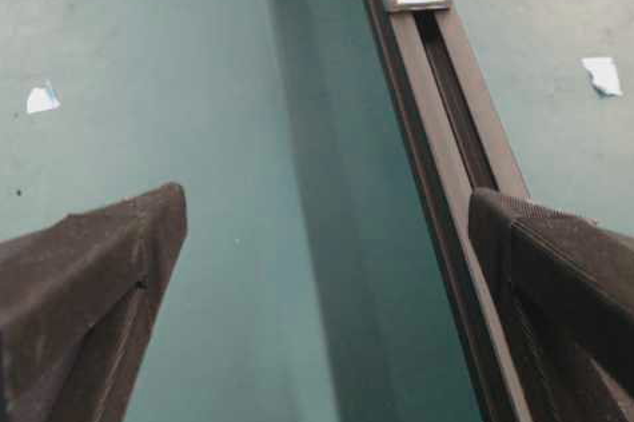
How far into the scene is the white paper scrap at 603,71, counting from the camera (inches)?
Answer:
About 11.0 inches
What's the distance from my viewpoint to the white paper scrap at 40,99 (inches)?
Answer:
About 10.1 inches
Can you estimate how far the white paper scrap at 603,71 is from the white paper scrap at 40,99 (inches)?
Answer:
About 7.1 inches
